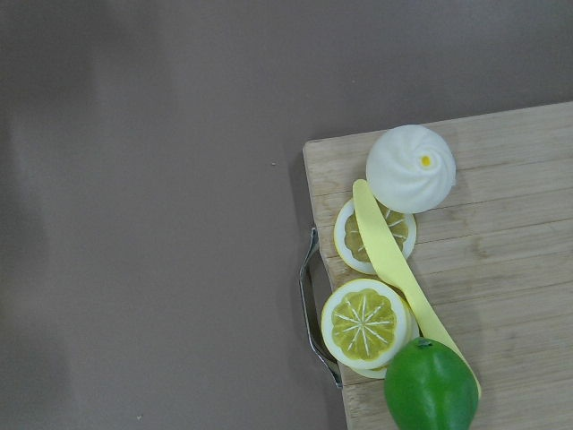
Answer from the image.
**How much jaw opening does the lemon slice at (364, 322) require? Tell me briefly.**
The lemon slice at (364, 322) is roughly 58 millimeters across.

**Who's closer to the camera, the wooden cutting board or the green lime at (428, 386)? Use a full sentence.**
Looking at the wooden cutting board and the green lime at (428, 386), what sits nearer the lens is the green lime.

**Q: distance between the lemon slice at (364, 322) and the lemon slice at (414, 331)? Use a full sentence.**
A string stretched from the lemon slice at (364, 322) to the lemon slice at (414, 331) would measure 36 millimeters.

